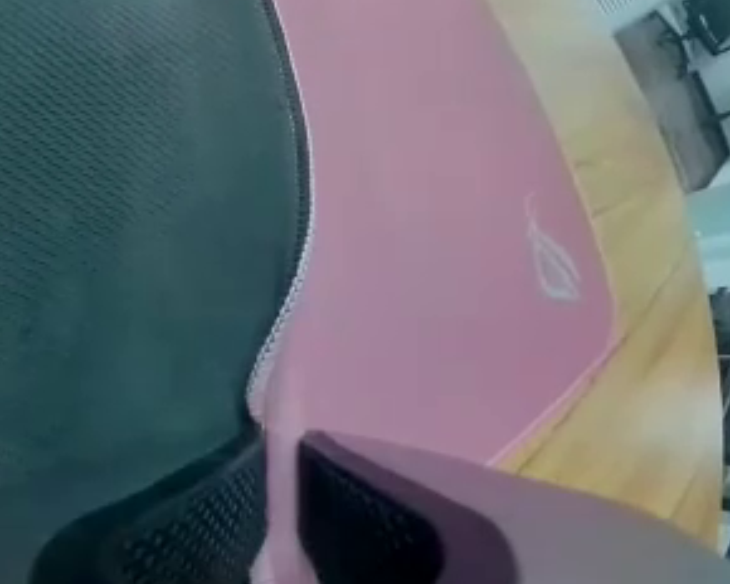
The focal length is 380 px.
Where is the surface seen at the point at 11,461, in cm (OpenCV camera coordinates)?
(-9.5, 5.2, 7.5)

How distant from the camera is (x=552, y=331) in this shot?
19.1cm

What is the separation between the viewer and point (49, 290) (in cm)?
8.1

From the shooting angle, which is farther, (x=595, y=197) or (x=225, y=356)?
(x=595, y=197)

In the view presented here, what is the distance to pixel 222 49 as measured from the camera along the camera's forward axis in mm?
102

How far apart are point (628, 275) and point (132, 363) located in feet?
0.93

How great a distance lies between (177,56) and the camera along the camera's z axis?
9.5 cm

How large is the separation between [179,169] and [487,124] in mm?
148

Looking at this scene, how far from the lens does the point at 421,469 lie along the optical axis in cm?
9.3

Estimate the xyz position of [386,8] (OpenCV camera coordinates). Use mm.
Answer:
(16, -133, 154)

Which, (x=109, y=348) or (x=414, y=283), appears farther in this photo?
(x=414, y=283)

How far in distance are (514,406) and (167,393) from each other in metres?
0.15

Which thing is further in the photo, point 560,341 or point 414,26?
point 560,341

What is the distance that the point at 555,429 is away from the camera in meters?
0.19

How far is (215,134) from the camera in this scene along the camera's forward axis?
0.10m

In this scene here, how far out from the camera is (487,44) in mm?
187

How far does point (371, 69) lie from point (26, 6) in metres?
0.13

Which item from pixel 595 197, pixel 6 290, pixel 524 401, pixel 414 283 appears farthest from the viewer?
pixel 595 197

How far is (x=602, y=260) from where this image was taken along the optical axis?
0.728ft

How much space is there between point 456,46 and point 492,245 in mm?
104

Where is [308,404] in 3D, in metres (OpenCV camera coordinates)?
(-0.017, 0.036, 0.118)

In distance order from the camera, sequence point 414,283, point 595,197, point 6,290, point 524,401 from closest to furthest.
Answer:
point 6,290, point 414,283, point 524,401, point 595,197

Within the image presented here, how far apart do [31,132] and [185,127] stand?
47 mm
